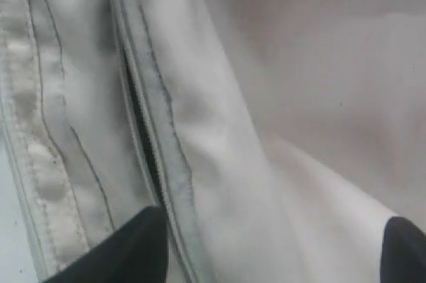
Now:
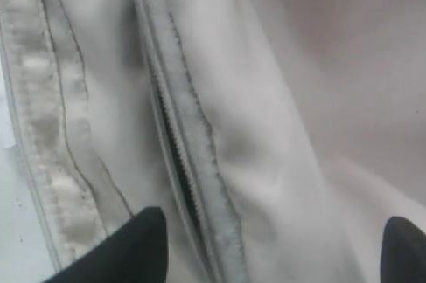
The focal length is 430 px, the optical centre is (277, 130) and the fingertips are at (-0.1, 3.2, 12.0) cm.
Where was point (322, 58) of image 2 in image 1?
[262, 56]
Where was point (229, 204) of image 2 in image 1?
[183, 158]
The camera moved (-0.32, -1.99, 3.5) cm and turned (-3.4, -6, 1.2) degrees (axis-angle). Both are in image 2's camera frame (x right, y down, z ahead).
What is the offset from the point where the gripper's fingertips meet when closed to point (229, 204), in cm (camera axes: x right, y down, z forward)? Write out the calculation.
Match in image 1: (183, 158)
Lens distortion: small
Corrected for the turn = (183, 158) rotated by (3.4, 6, -1.2) degrees = (230, 134)
Shift in y = 134 - 204 = -70 px
Pixels from centre = 134 - 130 = 4 px
Depth = (focal length × move down - pixels from centre × move ahead) / shift = (430 × (-1.99) - 4 × 3.5) / (-70) = (-855.7 - 14) / (-70) = -869.7 / (-70) = 12.4 cm
Right of the camera = (x - centre x) × depth / focal length = (229 - 277) × 12.4 / 430 = -1.4 cm
Down from the camera = (y - centre y) × depth / focal length = (204 - 130) × 12.4 / 430 = 2.1 cm
Offset = (right, down, depth) - fingertips = (-1.4, 2.1, 12.4) - (-0.1, 3.2, 12.0) = (-1.3, -1.1, 0.4) cm
Between the fingers? maybe
